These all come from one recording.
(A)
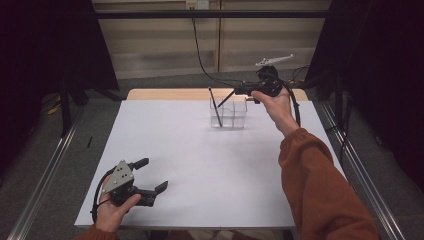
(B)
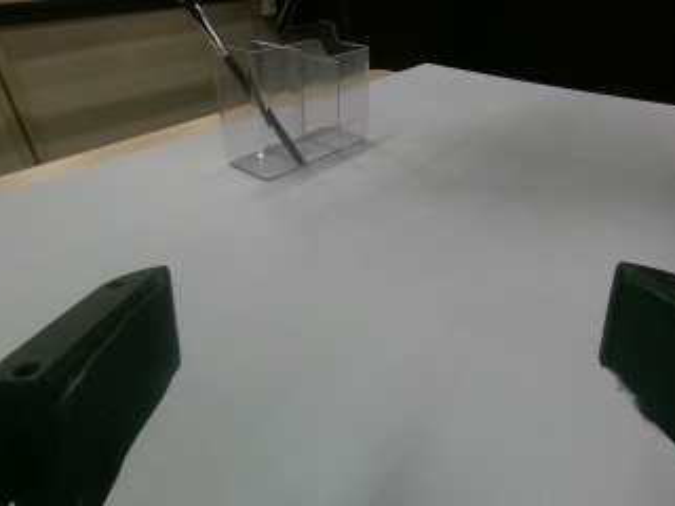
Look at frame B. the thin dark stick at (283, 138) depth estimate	36.7cm.
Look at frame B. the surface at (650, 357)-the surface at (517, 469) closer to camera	The surface at (650, 357).
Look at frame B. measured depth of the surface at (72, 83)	132.0cm.
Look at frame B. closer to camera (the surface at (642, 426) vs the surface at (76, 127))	The surface at (642, 426).
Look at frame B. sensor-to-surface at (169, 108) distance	155.1cm.
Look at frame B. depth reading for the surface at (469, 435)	18.2cm.
